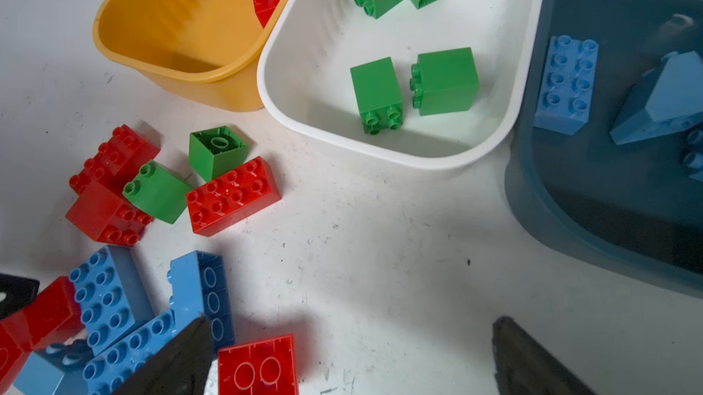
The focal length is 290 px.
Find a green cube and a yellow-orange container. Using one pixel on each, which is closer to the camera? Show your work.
Green cube: pixel (378, 93), depth ~ 20.9 cm
Yellow-orange container: pixel (177, 23), depth ~ 30.1 cm
Compare the depths: 20.9 < 30.1
Answer: green cube
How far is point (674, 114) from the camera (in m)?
0.172
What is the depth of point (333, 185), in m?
0.228
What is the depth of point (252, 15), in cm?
30.2
